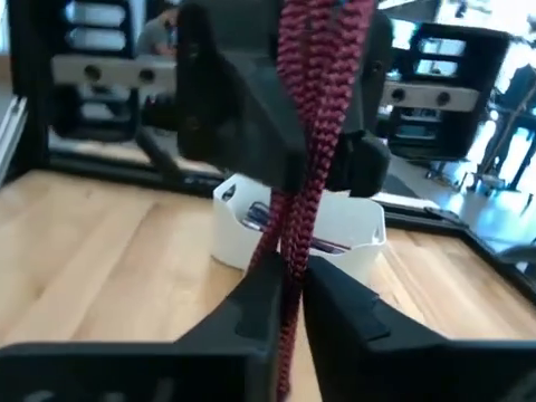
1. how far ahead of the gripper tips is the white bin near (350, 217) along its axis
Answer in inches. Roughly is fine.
About 14 inches.
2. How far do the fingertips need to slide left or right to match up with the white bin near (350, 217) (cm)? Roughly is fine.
Right: 11 centimetres.
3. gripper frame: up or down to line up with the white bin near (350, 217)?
Down.
